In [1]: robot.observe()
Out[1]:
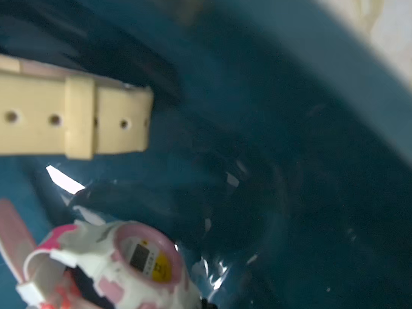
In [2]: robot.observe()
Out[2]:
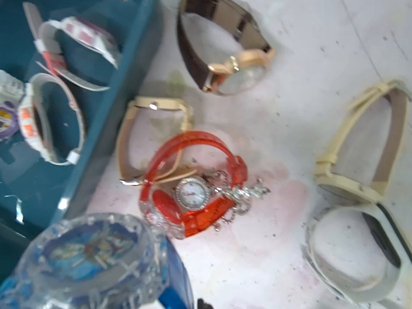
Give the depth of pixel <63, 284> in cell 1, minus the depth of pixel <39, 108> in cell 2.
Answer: -9.8 cm.
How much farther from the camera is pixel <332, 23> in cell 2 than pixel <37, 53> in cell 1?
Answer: 11.7 cm.
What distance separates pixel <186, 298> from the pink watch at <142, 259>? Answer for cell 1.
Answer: 1.8 cm.
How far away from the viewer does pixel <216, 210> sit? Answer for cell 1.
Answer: 10.1 cm.
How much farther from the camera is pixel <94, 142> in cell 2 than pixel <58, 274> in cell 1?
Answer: 5.5 cm.
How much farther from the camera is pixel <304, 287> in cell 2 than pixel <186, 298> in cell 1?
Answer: 11.7 cm.
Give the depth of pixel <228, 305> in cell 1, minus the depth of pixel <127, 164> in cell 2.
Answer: -8.7 cm.
